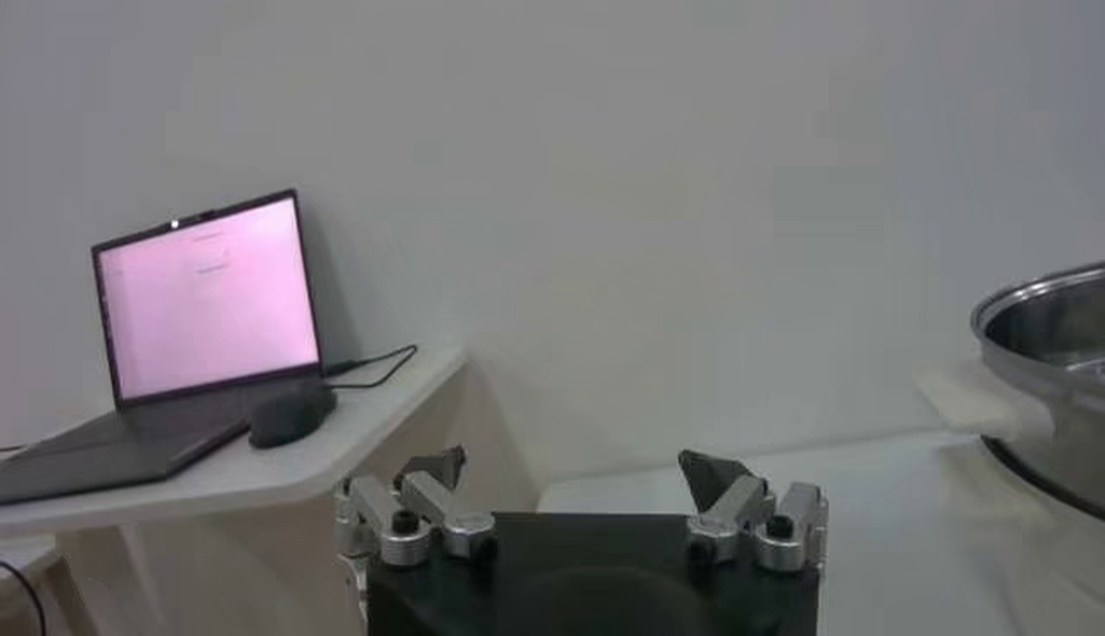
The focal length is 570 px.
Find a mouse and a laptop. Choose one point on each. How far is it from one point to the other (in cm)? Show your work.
Mouse: at (290, 413), depth ~ 53.2 cm
Laptop: at (182, 339), depth ~ 77.8 cm
Gap across the image ~ 27.4 cm
Depth gap = 77.8 - 53.2 = 24.6 cm
Total distance = sqrt(gap across the image**2 + depth gap**2) = sqrt(27.4**2 + 24.6**2) = 36.8 cm
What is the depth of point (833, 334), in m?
0.652
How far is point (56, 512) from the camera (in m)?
0.492
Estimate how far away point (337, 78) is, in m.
0.706
